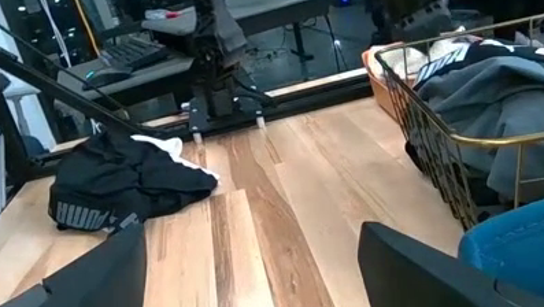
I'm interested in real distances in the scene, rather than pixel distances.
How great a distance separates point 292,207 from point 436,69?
19.4cm

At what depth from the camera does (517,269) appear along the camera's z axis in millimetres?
181

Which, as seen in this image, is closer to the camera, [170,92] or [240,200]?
[240,200]

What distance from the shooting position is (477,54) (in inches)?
15.17

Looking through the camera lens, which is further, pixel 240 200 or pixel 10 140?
pixel 10 140

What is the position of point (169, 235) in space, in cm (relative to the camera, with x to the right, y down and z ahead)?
(-11.4, 9.0, 47.9)

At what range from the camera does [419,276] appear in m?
0.083

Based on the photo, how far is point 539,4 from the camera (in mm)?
3041

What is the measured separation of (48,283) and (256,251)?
359mm

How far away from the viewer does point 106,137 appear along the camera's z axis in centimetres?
61.5

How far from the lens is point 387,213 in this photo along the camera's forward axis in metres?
0.442

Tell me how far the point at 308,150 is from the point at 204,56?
9.01 inches

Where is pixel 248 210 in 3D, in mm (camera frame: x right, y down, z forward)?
(-27, 63, 496)

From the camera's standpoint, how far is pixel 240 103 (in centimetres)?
76.5

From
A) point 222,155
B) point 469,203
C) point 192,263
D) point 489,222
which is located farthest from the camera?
point 222,155

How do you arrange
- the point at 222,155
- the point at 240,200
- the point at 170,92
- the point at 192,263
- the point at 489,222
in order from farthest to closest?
the point at 170,92
the point at 222,155
the point at 240,200
the point at 192,263
the point at 489,222

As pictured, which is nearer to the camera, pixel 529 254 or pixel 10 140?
pixel 529 254

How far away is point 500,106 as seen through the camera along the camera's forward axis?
1.161 ft

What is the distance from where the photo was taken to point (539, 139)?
0.848ft

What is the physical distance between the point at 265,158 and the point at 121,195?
20.4 centimetres

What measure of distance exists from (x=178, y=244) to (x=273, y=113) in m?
0.356

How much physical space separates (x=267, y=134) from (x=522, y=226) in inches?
20.99

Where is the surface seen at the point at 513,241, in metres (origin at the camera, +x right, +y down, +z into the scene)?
(0.092, 0.034, 0.182)
